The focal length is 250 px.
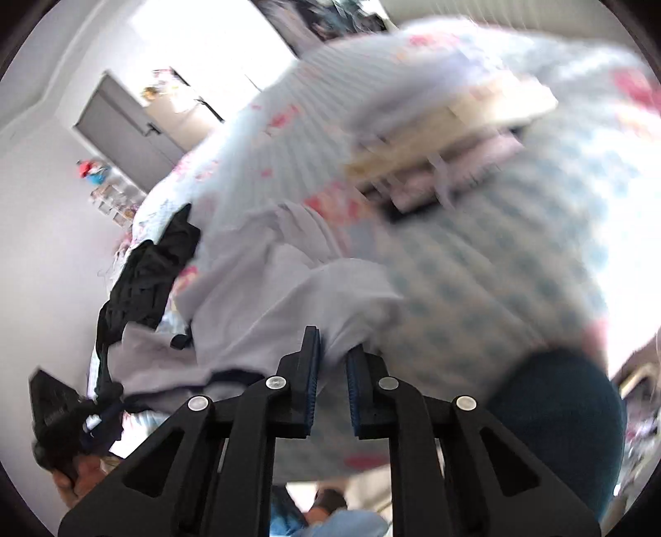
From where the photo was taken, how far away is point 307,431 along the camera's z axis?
0.208 feet

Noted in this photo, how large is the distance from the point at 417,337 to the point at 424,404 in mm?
146

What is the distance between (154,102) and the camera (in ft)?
5.17

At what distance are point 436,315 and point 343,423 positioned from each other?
0.416ft

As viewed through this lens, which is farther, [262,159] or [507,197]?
[262,159]

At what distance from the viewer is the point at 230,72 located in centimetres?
150.1

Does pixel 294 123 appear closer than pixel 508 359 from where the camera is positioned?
No

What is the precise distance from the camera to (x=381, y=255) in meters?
0.25

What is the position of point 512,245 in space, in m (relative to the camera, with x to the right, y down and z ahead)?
(0.147, -0.020, 0.165)

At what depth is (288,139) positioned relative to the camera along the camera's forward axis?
589 millimetres

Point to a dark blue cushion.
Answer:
(557, 413)

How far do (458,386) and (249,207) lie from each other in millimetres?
476

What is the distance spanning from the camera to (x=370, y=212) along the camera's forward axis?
0.971 ft

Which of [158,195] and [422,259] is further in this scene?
[158,195]

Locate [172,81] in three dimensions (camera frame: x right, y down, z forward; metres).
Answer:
(-1.400, -1.685, 1.453)

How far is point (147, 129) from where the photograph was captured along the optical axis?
6.603ft

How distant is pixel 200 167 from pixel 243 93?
130.9 centimetres

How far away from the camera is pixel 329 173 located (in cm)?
40.2
